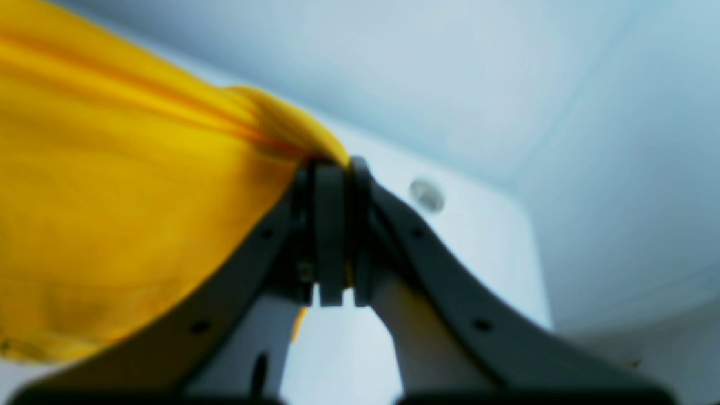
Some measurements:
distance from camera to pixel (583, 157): 66.7 centimetres
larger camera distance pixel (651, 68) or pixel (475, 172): pixel (475, 172)
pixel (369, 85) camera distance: 57.1 centimetres
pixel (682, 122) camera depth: 59.4 centimetres
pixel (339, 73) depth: 55.7 centimetres
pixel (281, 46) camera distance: 52.6 centimetres
